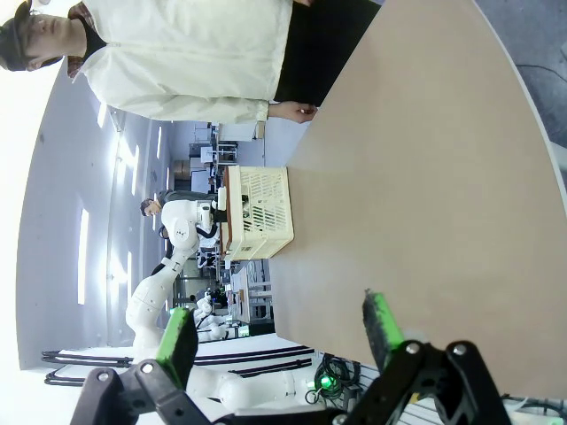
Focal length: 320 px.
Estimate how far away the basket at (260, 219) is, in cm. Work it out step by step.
Physical size ≈ 20.0 cm
Edge pixels: (228, 212), (290, 213)
Apparent size = sqrt((290 - 228)^2 + (213 - 212)^2) = 62 px
Depth = focal length * physical size / apparent size = 320 * 20.0 / 62 = 103.2 cm
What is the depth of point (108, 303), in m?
3.655
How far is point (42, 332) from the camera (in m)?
1.935
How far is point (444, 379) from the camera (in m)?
0.101
